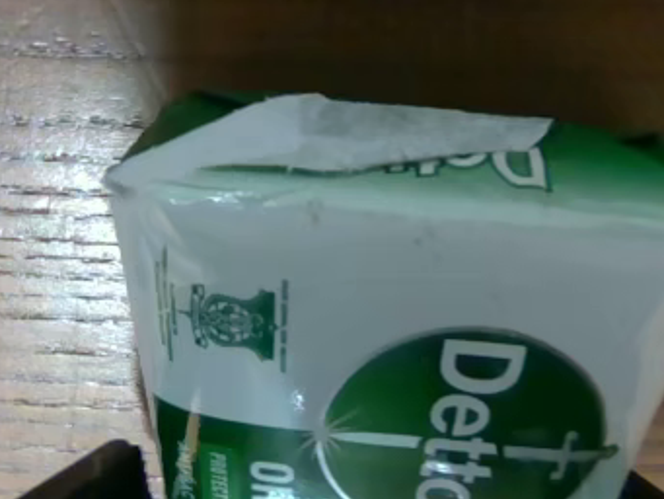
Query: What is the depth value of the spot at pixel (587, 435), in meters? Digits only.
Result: 0.059
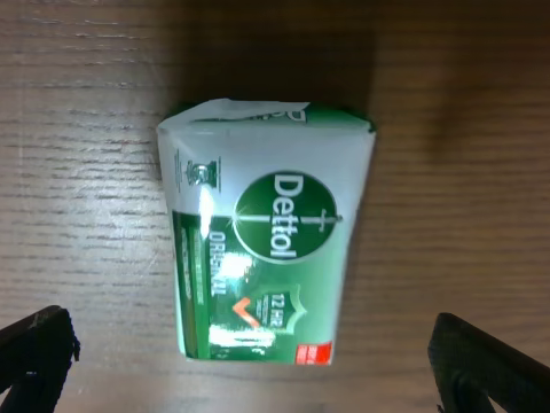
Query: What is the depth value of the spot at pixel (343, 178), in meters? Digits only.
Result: 0.096
